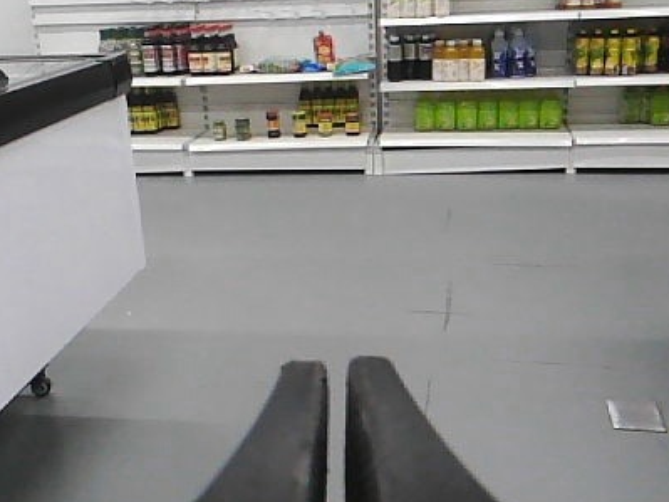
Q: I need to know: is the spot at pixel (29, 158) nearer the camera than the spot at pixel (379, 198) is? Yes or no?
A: yes
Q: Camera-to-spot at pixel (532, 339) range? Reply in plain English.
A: 7.4 feet.
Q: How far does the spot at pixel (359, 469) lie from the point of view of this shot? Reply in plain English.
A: About 0.3 feet from the camera.
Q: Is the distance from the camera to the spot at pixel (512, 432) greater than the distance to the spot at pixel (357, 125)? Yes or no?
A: no
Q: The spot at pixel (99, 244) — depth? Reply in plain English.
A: Estimated at 5.7 feet.
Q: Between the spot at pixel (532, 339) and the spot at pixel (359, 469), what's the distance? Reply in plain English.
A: Roughly 7.3 feet in a straight line.
